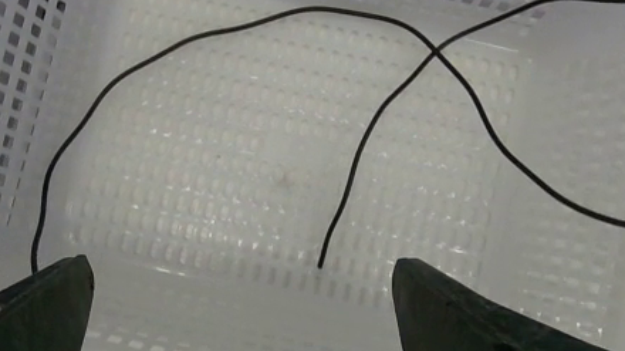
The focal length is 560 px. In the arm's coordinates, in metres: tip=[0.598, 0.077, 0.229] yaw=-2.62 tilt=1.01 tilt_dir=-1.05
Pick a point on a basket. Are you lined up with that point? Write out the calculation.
Basket: pixel (196, 191)
Spot straight below the gripper: (254, 270)
Error right in the picture ≈ -0.036 m
Error up in the picture ≈ 0.050 m
Picture right, in the arm's axes = (cos(yaw), sin(yaw)) = (cos(-2.62), sin(-2.62)) = (-0.867, -0.498)
Picture up, in the arm's axes = (-sin(yaw), cos(yaw)) = (0.498, -0.867)
Move = error right × picture right + error up × picture up = -0.036 × (-0.867, -0.498) + 0.050 × (0.498, -0.867) = (0.056, -0.025) m
Goal = tip + move = (0.598, 0.077) + (0.056, -0.025) = (0.654, 0.052) m
Distance to move = √(0.056² + (-0.025)²) = 0.061 m
Lined up (within 0.02 m)? 0.061 ≥ 0.02, so no
